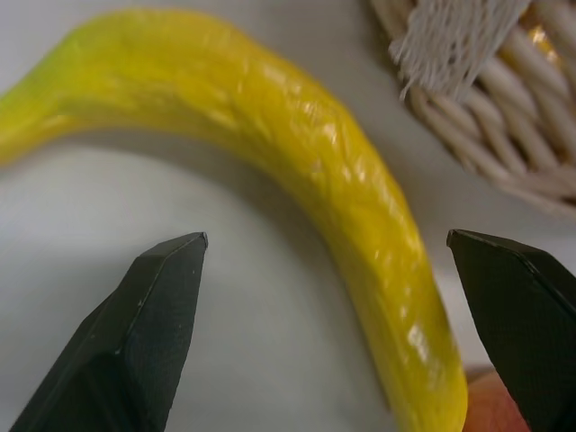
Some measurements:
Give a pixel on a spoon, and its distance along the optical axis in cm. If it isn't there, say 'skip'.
skip
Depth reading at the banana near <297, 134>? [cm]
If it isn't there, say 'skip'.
Roughly 8.5 centimeters.
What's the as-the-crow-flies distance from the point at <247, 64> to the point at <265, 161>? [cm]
Roughly 2.4 centimeters.
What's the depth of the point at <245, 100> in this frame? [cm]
Roughly 8.2 centimeters.
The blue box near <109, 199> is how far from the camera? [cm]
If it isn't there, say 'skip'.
skip
